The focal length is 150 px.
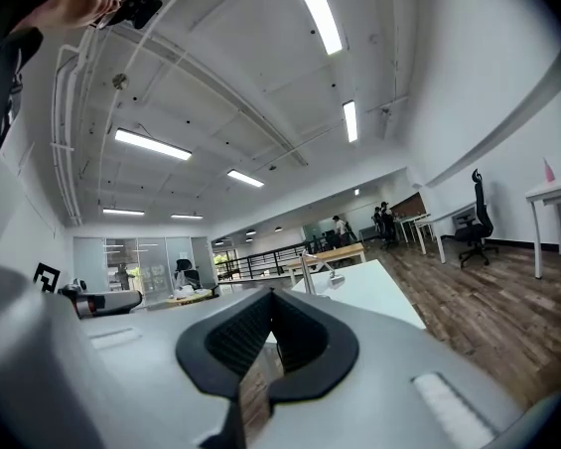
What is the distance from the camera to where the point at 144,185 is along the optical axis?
349.7 cm

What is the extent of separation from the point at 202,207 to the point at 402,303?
7025 millimetres

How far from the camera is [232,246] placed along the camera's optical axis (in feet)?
19.232

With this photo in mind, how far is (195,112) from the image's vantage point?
202.0 centimetres

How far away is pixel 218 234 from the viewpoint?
6.435 metres

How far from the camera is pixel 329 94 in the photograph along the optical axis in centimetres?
213.5

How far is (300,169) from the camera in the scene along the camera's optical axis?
4628 millimetres

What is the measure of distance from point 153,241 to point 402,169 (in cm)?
836.8

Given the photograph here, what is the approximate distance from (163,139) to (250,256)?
4616 millimetres

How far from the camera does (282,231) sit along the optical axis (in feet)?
18.604

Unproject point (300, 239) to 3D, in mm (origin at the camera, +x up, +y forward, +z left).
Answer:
(-566, 5447, -729)

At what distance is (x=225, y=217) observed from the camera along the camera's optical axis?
245.87 inches

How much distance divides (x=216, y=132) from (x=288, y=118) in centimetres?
152.5

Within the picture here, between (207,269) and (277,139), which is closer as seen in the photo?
(277,139)

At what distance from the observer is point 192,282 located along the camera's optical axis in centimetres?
205.4

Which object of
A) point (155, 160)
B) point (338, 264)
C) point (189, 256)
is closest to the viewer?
point (155, 160)

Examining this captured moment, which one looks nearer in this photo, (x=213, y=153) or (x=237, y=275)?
(x=213, y=153)

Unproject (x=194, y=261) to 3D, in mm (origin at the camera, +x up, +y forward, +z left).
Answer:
(-1566, 5511, 3514)

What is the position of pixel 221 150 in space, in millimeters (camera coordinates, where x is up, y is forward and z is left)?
(1780, 3194, 1409)

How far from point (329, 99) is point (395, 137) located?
245.4 cm

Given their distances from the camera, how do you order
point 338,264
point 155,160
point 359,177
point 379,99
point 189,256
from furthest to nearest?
point 189,256
point 338,264
point 359,177
point 155,160
point 379,99

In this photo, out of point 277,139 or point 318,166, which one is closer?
point 277,139

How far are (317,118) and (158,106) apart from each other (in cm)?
308.3
